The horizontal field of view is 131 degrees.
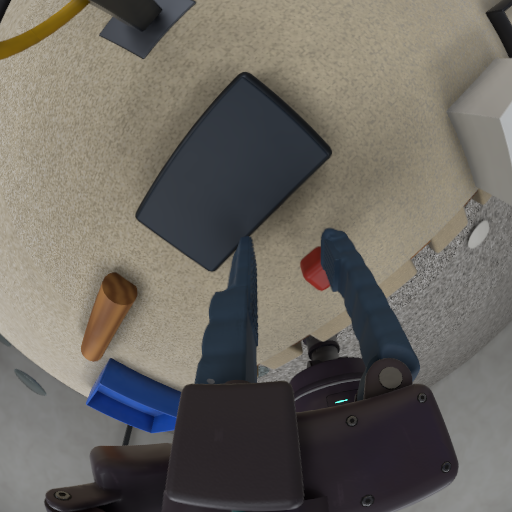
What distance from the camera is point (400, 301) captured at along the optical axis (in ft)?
4.751

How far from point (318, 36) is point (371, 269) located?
313 millimetres

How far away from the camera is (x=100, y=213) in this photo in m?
0.253

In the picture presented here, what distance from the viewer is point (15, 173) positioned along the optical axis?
0.201 m

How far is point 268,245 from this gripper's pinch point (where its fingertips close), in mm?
82

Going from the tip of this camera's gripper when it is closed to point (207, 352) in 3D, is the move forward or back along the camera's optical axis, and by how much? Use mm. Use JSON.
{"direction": "back", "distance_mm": 108}

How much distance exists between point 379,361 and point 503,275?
2.969 metres

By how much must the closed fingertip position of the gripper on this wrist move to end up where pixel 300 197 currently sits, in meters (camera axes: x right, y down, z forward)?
(0.052, -0.064, 0.046)

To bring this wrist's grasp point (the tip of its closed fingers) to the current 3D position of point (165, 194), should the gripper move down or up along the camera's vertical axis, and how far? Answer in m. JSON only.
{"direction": "up", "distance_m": 0.053}

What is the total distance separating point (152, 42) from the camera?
0.144 meters

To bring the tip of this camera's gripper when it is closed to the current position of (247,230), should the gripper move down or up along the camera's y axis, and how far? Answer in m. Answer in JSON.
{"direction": "up", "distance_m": 0.021}

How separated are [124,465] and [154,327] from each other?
333 millimetres

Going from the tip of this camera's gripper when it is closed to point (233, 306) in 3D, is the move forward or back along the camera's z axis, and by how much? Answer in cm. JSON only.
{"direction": "back", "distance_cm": 8.4}

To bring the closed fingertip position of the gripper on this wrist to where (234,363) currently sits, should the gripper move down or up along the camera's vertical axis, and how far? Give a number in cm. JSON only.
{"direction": "down", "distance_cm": 4.9}

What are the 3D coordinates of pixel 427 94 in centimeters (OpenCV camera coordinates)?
(21.1, -19.9, 16.7)

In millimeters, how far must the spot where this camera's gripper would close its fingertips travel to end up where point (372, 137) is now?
188

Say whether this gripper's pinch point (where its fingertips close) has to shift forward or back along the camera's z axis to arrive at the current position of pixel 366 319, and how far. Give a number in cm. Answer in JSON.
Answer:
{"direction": "back", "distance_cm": 9.5}

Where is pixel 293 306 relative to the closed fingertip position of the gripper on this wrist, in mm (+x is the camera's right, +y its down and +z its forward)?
(59, 82, 138)

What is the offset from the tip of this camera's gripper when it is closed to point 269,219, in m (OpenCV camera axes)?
(0.017, -0.040, 0.060)

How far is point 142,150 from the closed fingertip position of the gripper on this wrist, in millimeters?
175
